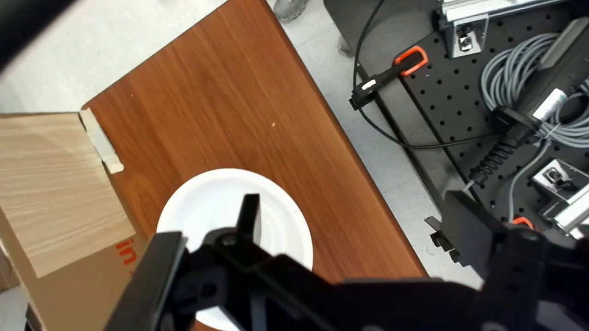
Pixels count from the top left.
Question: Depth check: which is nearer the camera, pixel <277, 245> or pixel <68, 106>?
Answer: Pixel <277, 245> is closer to the camera.

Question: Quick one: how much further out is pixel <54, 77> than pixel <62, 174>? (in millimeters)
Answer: It's 967 mm farther away.

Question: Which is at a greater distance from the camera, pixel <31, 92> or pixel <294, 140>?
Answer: Pixel <31, 92>, by depth.

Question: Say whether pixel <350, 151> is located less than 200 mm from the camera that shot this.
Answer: No

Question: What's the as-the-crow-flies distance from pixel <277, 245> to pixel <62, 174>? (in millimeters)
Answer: Around 327 mm.

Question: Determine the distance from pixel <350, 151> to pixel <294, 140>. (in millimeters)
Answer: Roughly 80 mm.

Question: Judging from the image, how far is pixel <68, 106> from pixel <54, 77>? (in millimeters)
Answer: Around 144 mm.

